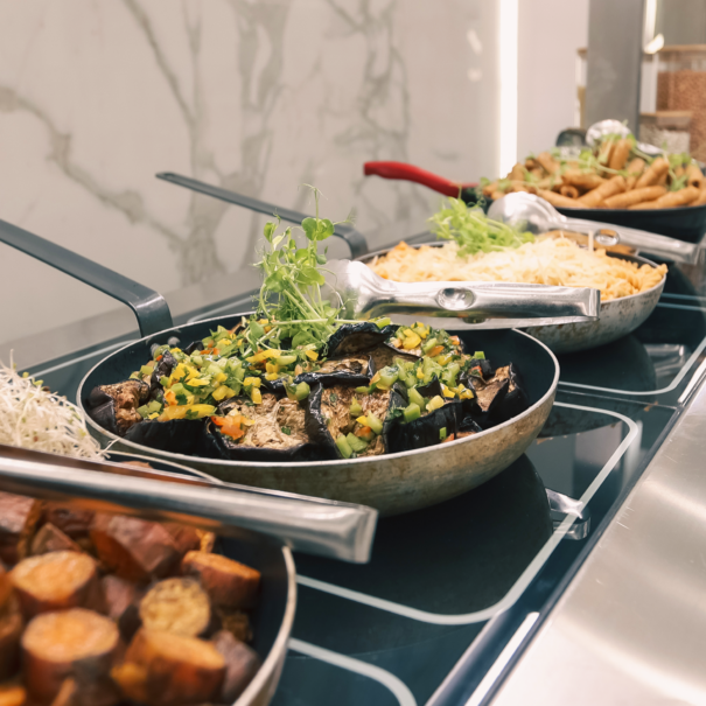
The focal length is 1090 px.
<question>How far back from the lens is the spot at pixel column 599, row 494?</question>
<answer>64.4 cm.</answer>
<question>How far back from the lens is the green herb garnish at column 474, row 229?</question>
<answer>95.2 cm.</answer>
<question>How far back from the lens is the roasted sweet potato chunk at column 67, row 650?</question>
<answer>45.0 cm.</answer>
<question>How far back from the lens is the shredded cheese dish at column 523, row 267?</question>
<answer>86.3 cm.</answer>
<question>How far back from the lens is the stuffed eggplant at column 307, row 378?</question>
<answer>63.3 cm.</answer>
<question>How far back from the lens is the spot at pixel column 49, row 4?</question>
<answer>102.2 cm.</answer>
